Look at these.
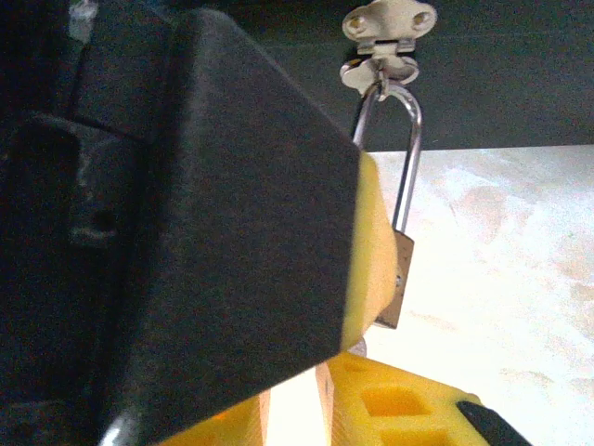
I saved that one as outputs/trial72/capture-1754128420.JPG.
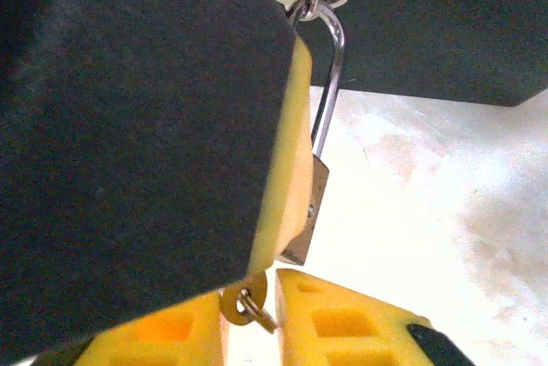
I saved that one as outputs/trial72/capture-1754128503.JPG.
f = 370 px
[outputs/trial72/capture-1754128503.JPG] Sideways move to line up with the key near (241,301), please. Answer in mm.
3 mm left.
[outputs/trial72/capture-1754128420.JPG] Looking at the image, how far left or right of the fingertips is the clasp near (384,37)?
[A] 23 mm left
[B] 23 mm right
[B]
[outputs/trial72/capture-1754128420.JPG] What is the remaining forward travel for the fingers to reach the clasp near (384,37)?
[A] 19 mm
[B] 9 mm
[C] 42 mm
[C]
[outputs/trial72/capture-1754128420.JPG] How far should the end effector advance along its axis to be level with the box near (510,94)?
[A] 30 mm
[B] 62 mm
[B]
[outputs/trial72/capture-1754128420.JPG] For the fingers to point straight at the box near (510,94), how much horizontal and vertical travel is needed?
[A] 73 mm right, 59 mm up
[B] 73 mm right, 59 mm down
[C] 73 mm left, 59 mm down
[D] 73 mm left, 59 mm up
[A]
